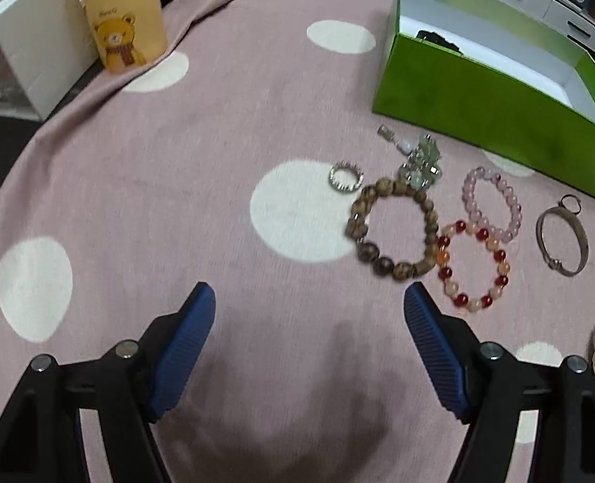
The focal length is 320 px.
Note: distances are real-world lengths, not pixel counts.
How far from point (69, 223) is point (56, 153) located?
0.221 ft

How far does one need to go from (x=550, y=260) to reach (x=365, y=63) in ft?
0.764

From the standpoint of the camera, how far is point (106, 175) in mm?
189

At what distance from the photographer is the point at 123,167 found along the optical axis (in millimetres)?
193

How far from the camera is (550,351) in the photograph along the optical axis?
6.27 inches

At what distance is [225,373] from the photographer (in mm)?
150

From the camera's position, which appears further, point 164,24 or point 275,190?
point 164,24

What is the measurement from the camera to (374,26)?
0.950 ft

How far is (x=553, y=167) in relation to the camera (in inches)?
8.20

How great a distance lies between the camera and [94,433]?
126 mm

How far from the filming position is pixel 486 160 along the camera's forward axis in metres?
0.220

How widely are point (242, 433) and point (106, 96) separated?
267mm

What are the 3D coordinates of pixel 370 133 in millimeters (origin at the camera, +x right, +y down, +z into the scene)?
(53, -78, 220)

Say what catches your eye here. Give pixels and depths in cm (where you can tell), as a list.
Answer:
- green box (507,121): 19.0 cm
- wooden bead bracelet (394,229)

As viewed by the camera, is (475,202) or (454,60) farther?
(475,202)

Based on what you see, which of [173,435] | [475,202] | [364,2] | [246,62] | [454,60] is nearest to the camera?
[173,435]

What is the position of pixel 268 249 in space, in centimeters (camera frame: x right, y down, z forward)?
(-1.6, 0.5, 17.9)

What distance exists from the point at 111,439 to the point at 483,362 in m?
0.090
